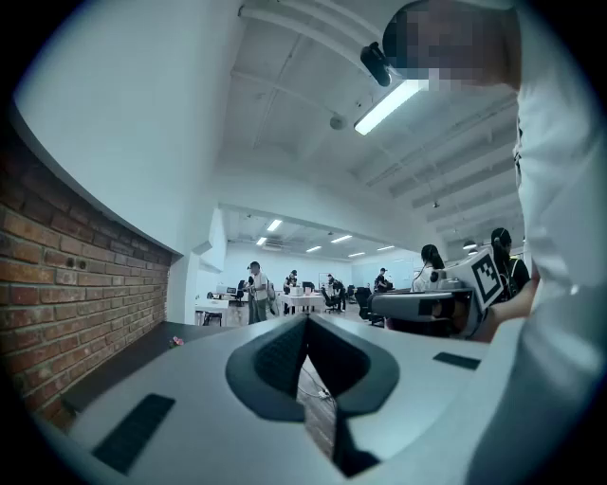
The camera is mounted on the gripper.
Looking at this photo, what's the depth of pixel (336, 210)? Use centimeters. Around 244.5 cm.
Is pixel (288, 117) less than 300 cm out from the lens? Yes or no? Yes.
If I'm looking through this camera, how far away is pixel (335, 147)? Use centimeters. Around 210.5 cm.
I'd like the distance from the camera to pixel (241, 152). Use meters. Around 1.804 m.
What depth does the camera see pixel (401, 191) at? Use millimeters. Around 3199 mm.
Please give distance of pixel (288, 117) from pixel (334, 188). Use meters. Around 1.411 m.
